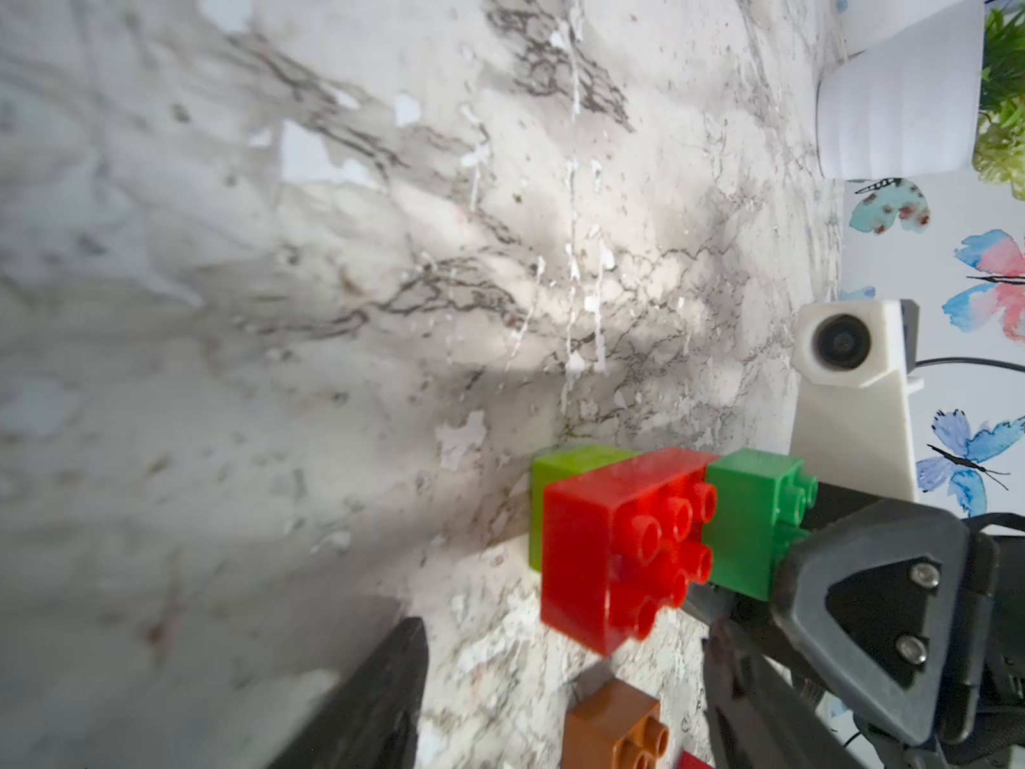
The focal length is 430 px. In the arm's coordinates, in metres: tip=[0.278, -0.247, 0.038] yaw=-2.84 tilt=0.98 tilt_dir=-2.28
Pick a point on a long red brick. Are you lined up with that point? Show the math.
Long red brick: pixel (612, 552)
Going straight down, the gripper lands at: (483, 600)
Gap right in the picture ≈ 0.002 m
Gap up in the picture ≈ 0.019 m
Picture right, in the arm's axes = (cos(yaw), sin(yaw)) = (cos(-2.84), sin(-2.84)) = (-0.955, -0.297)
Picture up, in the arm's axes = (-sin(yaw), cos(yaw)) = (0.297, -0.955)
Move = gap right × picture right + gap up × picture up = 0.002 × (-0.955, -0.297) + 0.019 × (0.297, -0.955) = (0.004, -0.019) m
Goal = tip + move = (0.278, -0.247) + (0.004, -0.019) = (0.282, -0.266) m
Distance to move = √(0.004² + (-0.019)²) = 0.019 m
Lined up (within 0.02 m)? 0.019 < 0.02, so yes
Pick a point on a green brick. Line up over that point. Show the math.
Green brick: pixel (753, 520)
Going straight down, the gripper lands at: (483, 600)
Gap right in the picture ≈ 0.046 m
Gap up in the picture ≈ 0.018 m
Picture right, in the arm's axes = (cos(yaw), sin(yaw)) = (cos(-2.84), sin(-2.84)) = (-0.955, -0.297)
Picture up, in the arm's axes = (-sin(yaw), cos(yaw)) = (0.297, -0.955)
Move = gap right × picture right + gap up × picture up = 0.046 × (-0.955, -0.297) + 0.018 × (0.297, -0.955) = (-0.039, -0.031) m
Goal = tip + move = (0.278, -0.247) + (-0.039, -0.031) = (0.239, -0.278) m
Distance to move = √((-0.039)² + (-0.031)²) = 0.050 m
Lined up to begin with (within 0.02 m)? 0.050 ≥ 0.02, so no
